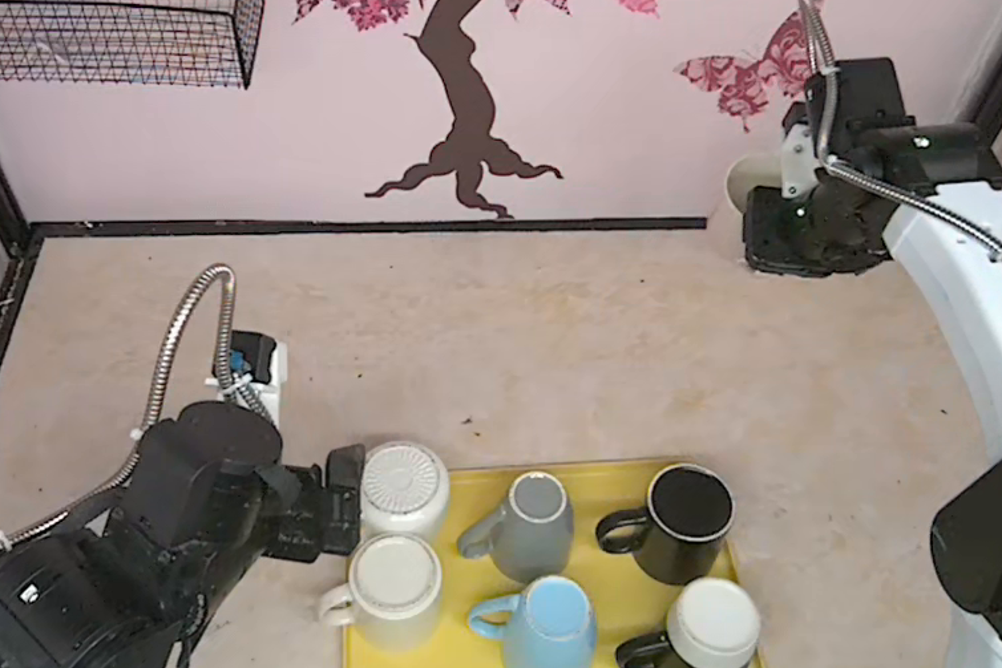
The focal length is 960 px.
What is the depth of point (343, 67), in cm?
108.8
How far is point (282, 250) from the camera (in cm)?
126.2
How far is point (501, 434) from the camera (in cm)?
103.4
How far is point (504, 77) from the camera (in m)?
1.128
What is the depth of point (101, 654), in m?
0.446
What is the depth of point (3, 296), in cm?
122.8
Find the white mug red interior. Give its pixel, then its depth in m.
(391, 581), 0.851 m
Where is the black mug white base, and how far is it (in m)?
(702, 656), 0.797 m
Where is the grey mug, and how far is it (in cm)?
(529, 539), 86.8 cm
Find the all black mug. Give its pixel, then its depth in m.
(678, 533), 0.861 m
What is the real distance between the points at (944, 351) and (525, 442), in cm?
50.6
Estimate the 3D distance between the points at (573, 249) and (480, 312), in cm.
16.2
